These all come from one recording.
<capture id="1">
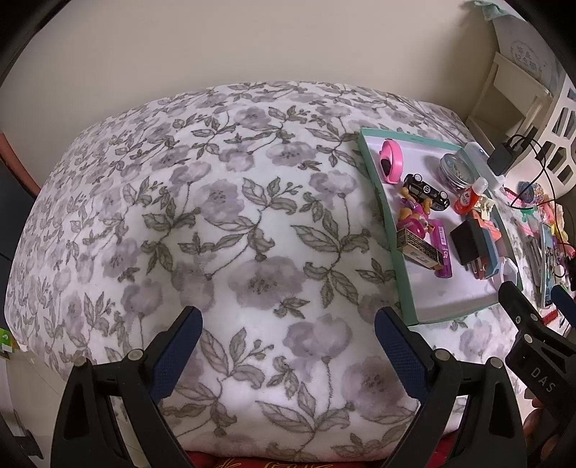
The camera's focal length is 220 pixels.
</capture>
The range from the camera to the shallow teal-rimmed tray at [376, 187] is 268 mm.
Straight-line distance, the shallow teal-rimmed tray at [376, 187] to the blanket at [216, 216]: 212 mm.
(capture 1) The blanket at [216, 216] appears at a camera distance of 270 mm.
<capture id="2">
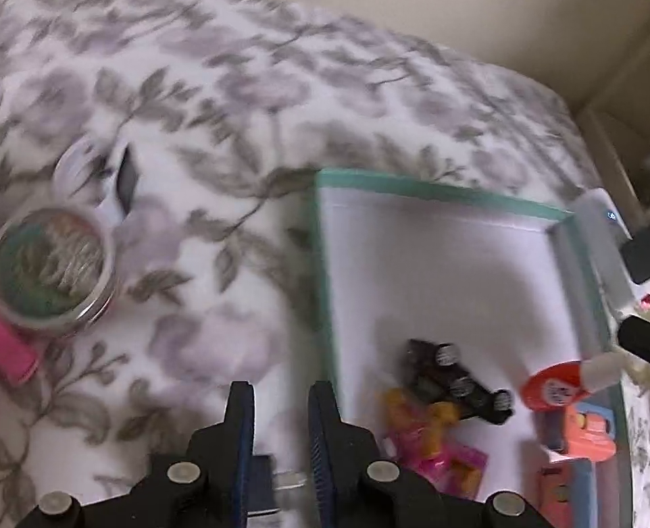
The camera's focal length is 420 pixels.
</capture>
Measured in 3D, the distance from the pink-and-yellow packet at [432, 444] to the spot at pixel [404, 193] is 156 mm.
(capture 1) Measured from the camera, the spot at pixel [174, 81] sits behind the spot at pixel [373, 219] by 161 mm.
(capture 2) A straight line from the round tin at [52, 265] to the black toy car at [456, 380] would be 210 mm long.
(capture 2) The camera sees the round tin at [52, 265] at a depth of 169 mm.
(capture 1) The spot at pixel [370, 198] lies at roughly 278 mm from the camera.
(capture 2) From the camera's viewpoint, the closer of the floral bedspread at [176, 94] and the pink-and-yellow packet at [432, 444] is the pink-and-yellow packet.
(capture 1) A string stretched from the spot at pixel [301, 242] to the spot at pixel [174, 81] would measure 587 mm.
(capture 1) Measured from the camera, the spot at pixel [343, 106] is 378 mm away.
